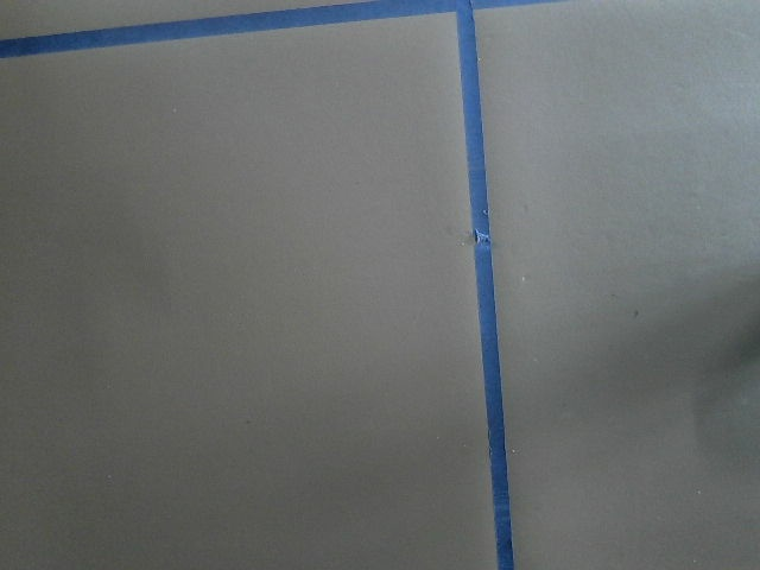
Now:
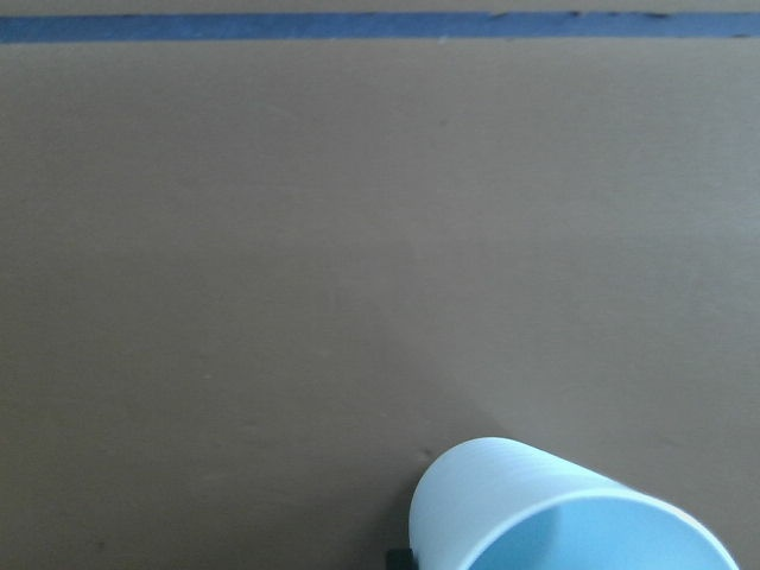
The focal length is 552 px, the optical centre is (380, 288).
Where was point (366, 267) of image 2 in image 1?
out of view
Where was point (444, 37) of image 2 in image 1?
out of view
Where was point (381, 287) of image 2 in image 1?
out of view
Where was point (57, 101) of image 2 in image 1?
[596, 38]
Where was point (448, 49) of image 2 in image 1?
out of view
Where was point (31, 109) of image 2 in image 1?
[579, 45]
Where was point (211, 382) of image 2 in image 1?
[697, 211]
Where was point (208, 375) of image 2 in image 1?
[695, 207]
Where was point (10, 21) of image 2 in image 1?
out of view
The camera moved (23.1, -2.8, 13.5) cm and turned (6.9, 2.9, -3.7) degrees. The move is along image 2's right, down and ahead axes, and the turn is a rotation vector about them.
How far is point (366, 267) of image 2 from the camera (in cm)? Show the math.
Match in image 1: out of view, so can't triangulate
Depth by eye ≈ 20.2 cm
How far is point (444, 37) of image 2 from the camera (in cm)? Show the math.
Match in image 1: out of view, so can't triangulate
Depth by eye ≈ 20.5 cm
